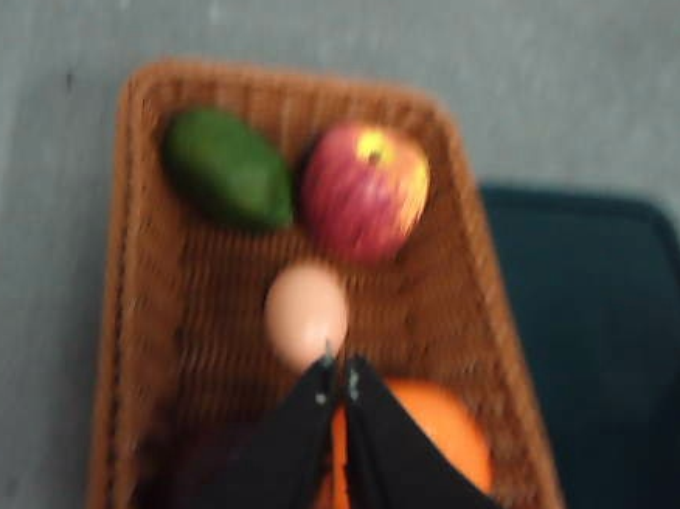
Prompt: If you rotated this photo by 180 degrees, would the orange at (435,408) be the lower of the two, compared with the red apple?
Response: No.

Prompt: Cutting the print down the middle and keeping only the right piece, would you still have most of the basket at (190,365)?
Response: No.

